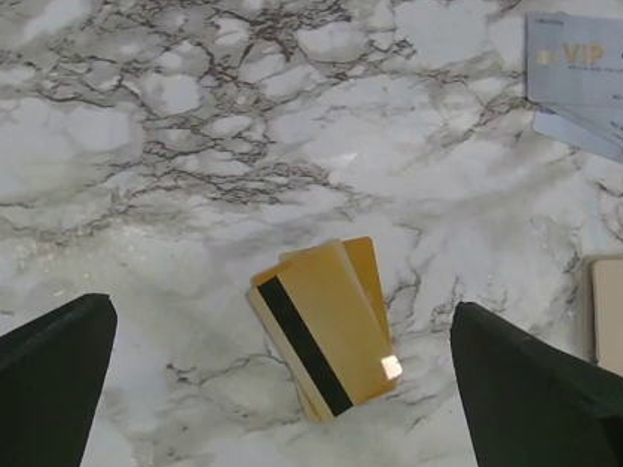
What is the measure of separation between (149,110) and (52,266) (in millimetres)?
96

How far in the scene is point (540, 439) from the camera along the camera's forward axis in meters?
0.093

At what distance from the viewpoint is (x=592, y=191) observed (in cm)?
35.9

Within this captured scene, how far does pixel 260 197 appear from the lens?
1.049 ft

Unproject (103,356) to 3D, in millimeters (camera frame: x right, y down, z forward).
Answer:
(-52, 31, 143)

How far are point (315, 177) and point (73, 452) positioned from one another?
22.3 cm

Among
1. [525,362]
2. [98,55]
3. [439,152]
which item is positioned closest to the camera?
[525,362]

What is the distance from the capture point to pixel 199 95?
1.031ft

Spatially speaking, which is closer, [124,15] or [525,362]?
[525,362]

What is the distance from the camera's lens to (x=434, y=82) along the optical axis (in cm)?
34.0

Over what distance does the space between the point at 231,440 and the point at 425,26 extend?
0.851 ft

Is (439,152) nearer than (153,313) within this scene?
No

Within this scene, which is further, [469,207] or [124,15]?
[469,207]

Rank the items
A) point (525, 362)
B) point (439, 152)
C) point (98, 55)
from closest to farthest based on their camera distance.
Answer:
1. point (525, 362)
2. point (98, 55)
3. point (439, 152)

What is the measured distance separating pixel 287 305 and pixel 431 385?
9.8cm

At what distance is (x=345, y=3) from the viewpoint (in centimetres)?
33.0

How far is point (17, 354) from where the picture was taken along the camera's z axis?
0.101 meters

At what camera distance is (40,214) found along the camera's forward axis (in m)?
0.298

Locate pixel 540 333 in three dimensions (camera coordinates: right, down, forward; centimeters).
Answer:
(13.8, 6.1, 35.1)

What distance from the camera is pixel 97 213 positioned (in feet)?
0.995

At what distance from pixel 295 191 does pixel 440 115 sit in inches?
3.82

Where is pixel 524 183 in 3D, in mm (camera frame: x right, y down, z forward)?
(127, -30, 350)
